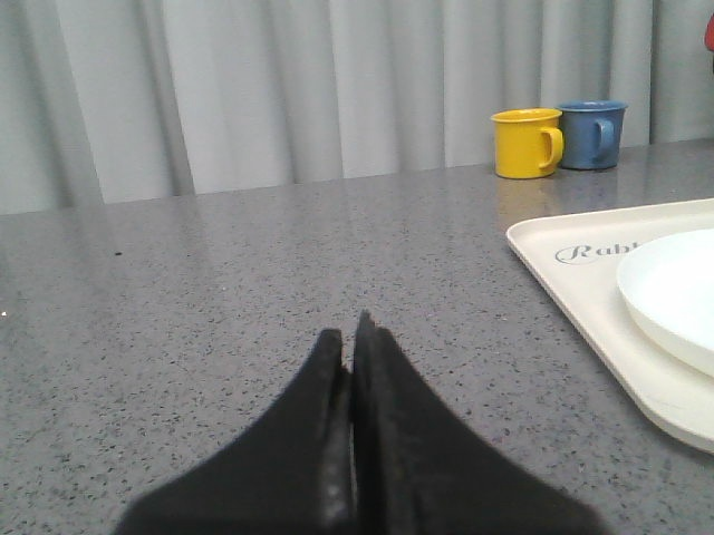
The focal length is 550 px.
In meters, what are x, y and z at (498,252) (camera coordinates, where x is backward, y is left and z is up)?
(-0.427, -0.109, -0.007)

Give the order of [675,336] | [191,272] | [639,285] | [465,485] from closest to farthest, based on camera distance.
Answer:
1. [465,485]
2. [675,336]
3. [639,285]
4. [191,272]

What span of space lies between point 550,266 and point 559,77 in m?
0.384

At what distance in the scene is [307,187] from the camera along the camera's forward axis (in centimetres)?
70.2

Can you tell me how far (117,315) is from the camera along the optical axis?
1.289 feet

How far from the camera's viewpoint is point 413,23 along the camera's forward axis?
66.4cm

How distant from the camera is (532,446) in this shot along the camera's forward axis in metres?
0.228

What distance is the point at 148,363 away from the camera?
32.4 cm

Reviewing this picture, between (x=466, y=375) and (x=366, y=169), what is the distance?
467 millimetres

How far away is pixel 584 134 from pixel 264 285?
404mm

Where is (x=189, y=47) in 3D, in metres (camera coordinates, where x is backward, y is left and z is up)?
(-0.650, 0.199, 0.231)

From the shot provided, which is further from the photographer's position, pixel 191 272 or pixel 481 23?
pixel 481 23

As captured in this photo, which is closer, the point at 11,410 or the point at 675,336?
the point at 675,336

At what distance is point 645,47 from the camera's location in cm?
67.6

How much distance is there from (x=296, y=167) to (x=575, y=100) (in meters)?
0.364

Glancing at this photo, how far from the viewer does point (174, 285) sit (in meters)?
0.435

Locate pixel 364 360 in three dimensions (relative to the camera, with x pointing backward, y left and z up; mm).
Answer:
(-108, -1, -23)

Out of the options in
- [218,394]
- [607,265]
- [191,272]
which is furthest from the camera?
[191,272]

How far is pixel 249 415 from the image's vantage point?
0.267m

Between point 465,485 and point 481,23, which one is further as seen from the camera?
point 481,23

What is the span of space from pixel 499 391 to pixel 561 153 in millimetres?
399

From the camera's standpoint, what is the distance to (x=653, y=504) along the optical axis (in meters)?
0.195

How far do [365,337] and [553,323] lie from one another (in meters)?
0.233
